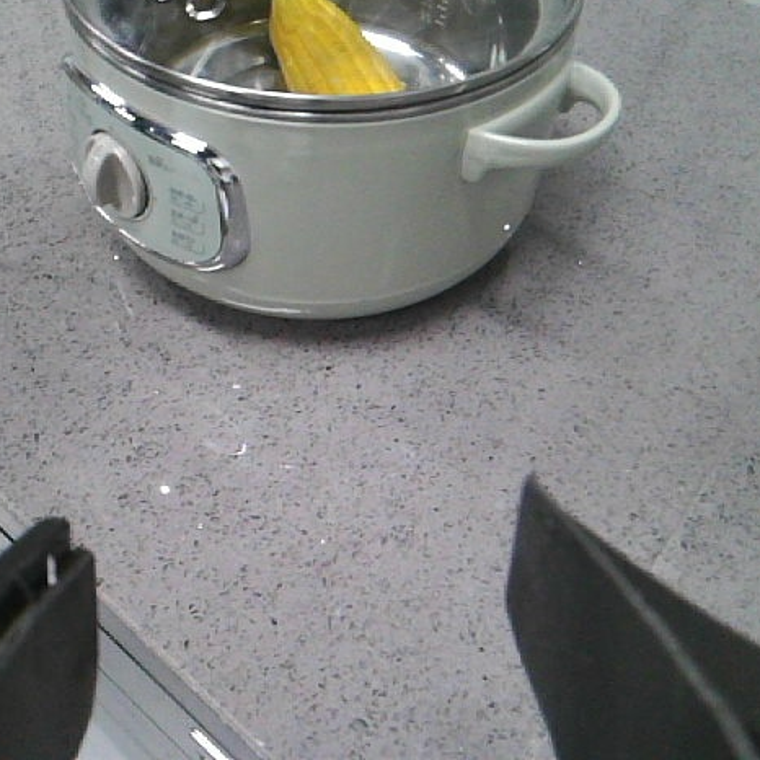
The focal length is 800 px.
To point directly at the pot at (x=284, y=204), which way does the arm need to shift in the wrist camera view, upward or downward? up
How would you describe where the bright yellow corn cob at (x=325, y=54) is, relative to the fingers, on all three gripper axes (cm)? right by 1.6 cm, up by 6.8 cm and forward by 33.3 cm
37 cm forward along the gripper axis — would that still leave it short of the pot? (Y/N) N
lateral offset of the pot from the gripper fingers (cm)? left by 0.4 cm
